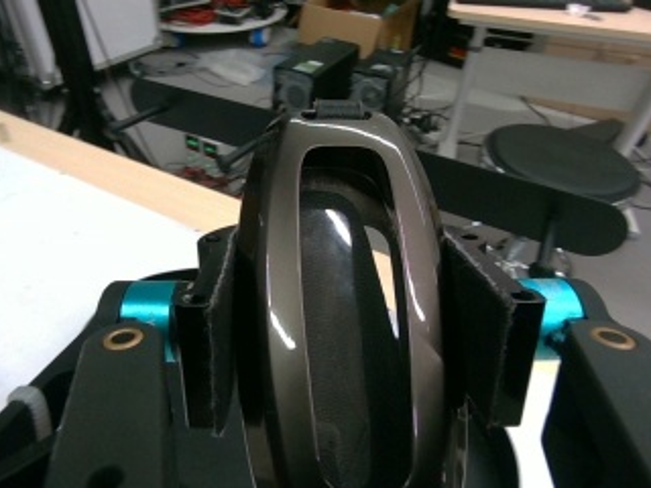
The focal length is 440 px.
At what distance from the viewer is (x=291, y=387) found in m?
0.078

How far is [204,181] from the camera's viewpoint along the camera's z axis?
159.4cm

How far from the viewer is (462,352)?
8.8 cm

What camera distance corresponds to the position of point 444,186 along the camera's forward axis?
200mm

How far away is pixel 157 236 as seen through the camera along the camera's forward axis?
423mm

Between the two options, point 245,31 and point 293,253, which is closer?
point 293,253

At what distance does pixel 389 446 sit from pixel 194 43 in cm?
301.4

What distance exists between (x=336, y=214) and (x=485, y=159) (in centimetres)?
97.9

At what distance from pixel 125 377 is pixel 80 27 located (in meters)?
1.454

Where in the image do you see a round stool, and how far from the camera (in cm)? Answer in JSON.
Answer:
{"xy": [562, 163], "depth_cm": 96.6}

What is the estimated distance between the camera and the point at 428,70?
2.605m

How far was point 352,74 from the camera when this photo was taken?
1647 millimetres

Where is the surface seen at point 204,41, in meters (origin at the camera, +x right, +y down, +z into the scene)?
(-0.762, -1.272, 2.713)

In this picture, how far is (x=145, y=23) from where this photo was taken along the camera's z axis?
2225 millimetres

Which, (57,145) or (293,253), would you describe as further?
(57,145)

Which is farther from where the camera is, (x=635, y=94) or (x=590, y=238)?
(x=635, y=94)

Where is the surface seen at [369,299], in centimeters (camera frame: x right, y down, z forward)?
(0.9, 1.1, 9.2)

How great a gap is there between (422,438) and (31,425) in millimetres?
64
